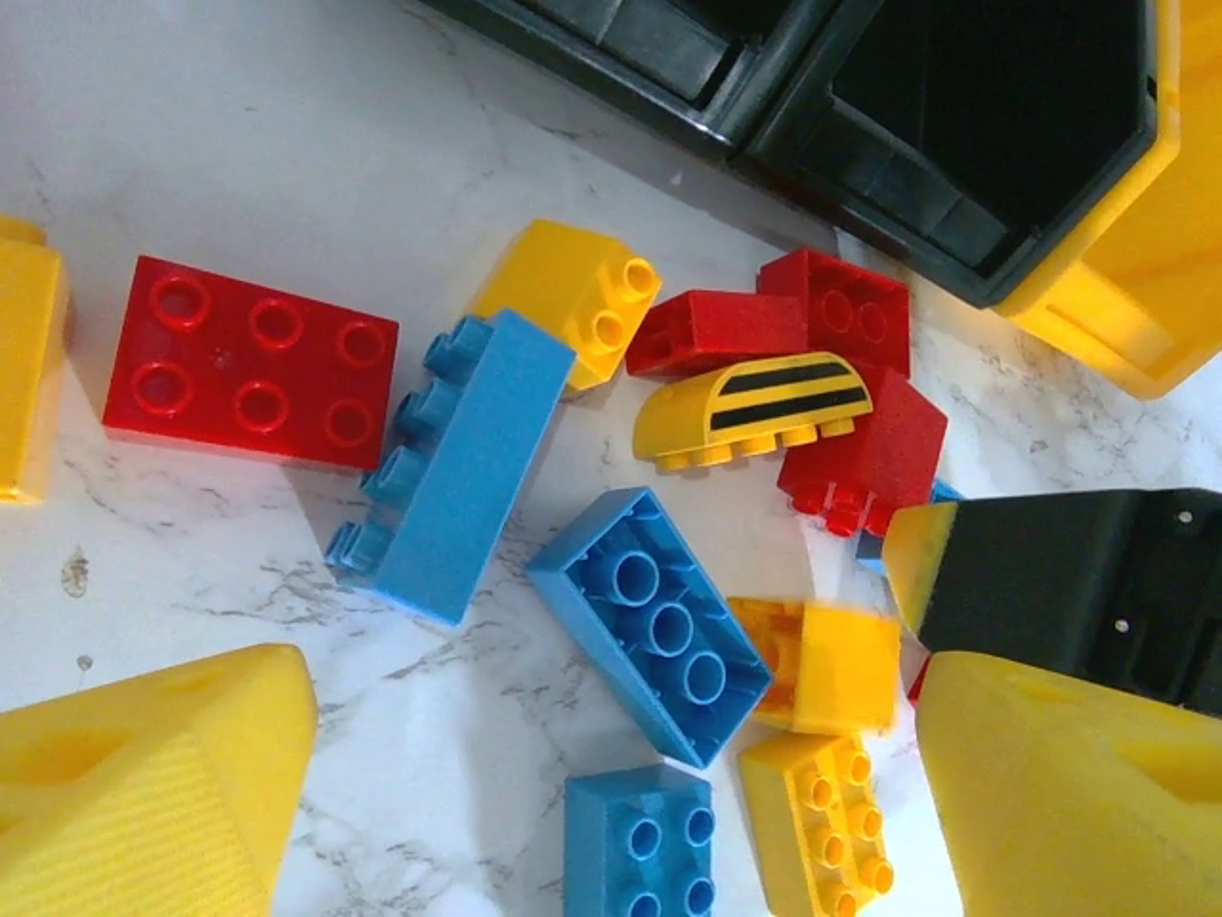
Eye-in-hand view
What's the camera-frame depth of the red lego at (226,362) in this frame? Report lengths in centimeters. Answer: 13.7 centimeters from the camera.
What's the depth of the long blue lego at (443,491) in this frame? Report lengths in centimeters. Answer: 14.5 centimeters from the camera.
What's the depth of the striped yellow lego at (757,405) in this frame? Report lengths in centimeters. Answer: 19.0 centimeters from the camera.
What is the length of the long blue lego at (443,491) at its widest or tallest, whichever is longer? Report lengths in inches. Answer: It comes to about 2.5 inches.
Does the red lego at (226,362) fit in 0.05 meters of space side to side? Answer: yes
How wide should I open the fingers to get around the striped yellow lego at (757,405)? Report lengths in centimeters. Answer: Approximately 2.4 centimeters.
